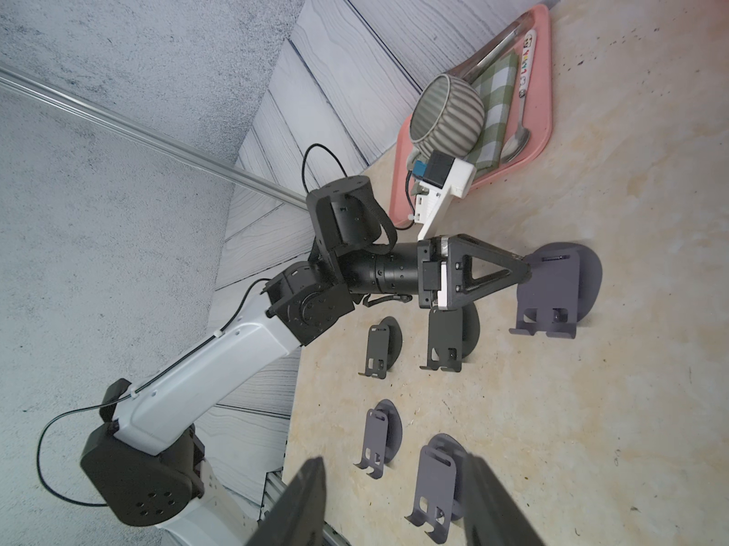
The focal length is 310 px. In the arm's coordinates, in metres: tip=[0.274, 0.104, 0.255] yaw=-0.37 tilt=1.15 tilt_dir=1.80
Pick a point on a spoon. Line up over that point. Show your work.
Spoon: pixel (515, 144)
Where the gripper would land: (646, 445)
Error right in the picture: about -0.051 m
Error up in the picture: about 0.314 m
Picture right, in the arm's axes = (cos(yaw), sin(yaw)) = (cos(-0.37), sin(-0.37)) = (0.932, -0.362)
Picture up, in the arm's axes = (-sin(yaw), cos(yaw)) = (0.362, 0.932)
Move = error right * picture right + error up * picture up = -0.051 * (0.932, -0.362) + 0.314 * (0.362, 0.932) = (0.066, 0.311) m
New position = tip + move = (0.274, 0.104) + (0.066, 0.311) = (0.340, 0.415) m
Length of the move = sqrt(0.066^2 + 0.311^2) = 0.318 m
Lined up before the move (within 0.02 m)? 0.318 >= 0.02, so no
